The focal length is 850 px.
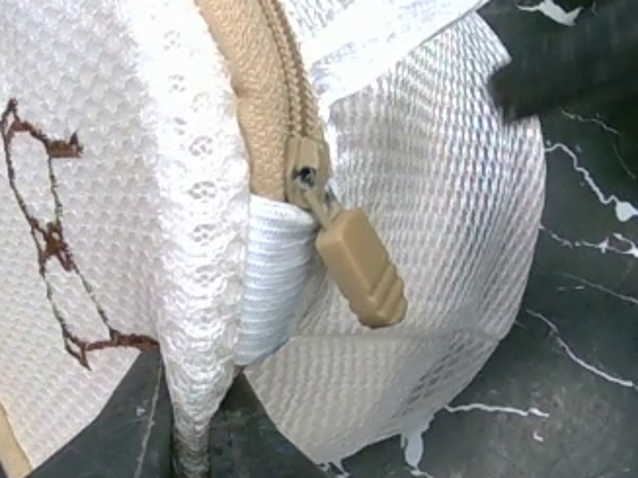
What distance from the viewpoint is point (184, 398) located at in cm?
11.1

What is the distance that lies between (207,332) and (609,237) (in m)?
0.243

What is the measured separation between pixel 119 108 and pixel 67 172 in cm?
2.3

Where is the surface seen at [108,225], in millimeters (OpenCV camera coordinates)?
(-32, -2, 123)

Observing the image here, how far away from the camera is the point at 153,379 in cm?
12.1

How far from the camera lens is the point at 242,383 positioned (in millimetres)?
120

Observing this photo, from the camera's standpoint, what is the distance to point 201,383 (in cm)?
11.0

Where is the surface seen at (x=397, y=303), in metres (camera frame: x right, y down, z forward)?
(0.010, 0.009, 0.116)

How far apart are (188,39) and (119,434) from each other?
50mm

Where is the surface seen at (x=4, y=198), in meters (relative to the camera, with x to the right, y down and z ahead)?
(-0.059, -0.008, 0.153)

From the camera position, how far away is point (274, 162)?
0.108 m

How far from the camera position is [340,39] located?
117 mm

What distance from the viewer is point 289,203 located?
11.0cm

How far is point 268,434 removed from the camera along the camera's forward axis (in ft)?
0.333

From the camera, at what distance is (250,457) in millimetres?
94

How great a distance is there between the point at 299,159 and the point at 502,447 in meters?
0.222

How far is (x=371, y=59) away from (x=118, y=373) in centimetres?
6.5
